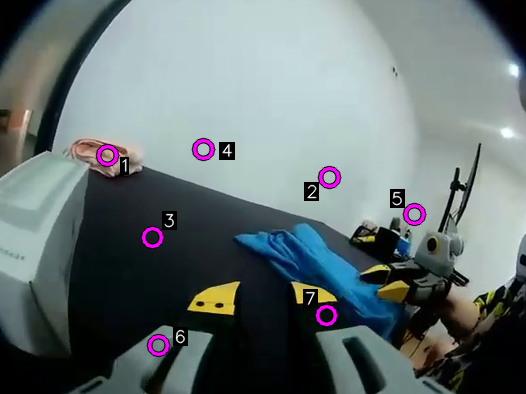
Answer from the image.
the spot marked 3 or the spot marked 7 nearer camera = spot marked 7
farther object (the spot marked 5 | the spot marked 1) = spot marked 5
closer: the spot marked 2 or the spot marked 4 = spot marked 4
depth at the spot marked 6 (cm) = 4.2
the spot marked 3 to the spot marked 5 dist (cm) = 277.0
